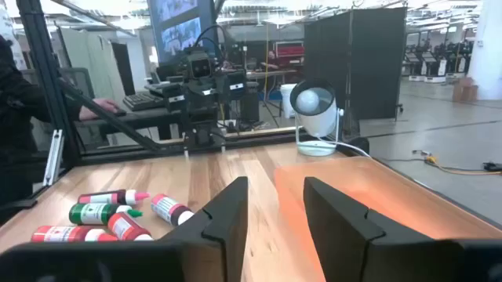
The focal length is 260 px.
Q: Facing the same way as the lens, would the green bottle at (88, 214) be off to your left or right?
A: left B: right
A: A: left
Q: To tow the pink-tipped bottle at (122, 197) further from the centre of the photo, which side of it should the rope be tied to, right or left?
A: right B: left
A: B: left
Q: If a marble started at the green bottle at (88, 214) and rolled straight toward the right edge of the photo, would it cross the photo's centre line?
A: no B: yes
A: B: yes
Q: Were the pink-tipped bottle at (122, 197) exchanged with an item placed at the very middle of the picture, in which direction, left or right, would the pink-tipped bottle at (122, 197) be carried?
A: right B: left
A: A: right
